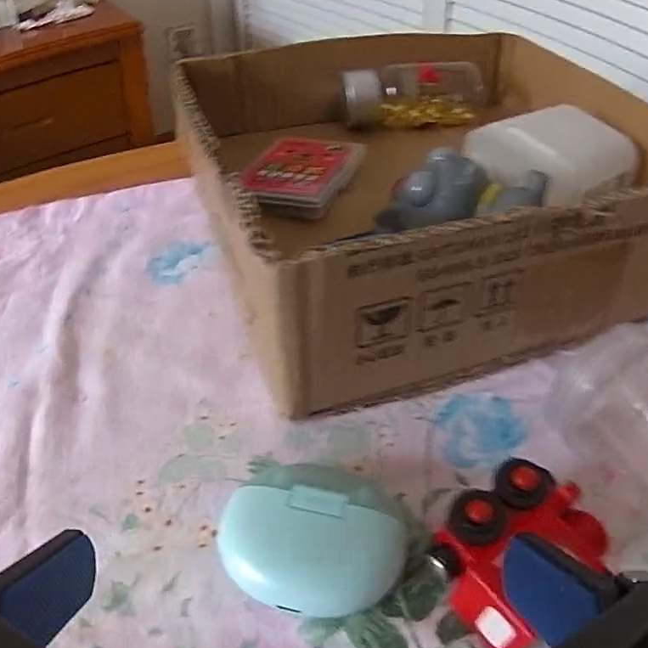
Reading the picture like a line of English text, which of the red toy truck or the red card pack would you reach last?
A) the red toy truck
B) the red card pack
A) the red toy truck
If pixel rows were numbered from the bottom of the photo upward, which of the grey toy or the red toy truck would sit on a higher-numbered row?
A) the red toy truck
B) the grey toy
B) the grey toy
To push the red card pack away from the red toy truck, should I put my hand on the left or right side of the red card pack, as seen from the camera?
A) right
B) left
A) right
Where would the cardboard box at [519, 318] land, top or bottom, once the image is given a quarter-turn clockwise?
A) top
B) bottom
B) bottom
